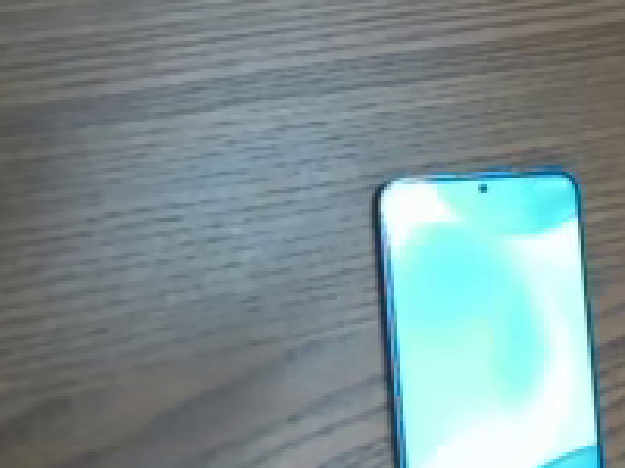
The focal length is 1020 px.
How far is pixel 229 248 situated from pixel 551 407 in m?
0.13

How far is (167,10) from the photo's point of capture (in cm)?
34.6

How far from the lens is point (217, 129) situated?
1.140 ft

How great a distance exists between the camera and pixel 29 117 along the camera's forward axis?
1.106ft

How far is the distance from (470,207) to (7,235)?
149mm

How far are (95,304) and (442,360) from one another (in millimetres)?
115

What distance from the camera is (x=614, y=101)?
0.38 metres

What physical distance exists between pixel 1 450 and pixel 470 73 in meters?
0.20

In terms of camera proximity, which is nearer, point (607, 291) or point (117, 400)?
point (117, 400)

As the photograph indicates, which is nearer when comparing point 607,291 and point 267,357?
point 267,357

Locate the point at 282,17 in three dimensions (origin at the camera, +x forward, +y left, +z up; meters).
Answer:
(0.353, 0.009, 0.074)

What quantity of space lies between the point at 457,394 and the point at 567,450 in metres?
0.05

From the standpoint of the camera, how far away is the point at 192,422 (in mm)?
343

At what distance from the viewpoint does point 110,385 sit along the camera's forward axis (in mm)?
339

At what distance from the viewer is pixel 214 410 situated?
13.54 inches

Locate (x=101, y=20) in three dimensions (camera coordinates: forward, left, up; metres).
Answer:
(0.342, 0.066, 0.069)

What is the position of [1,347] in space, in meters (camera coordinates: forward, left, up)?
(0.333, 0.093, -0.035)

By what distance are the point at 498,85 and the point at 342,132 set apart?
6.1cm

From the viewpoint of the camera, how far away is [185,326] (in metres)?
0.34

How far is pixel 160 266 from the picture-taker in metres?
0.34
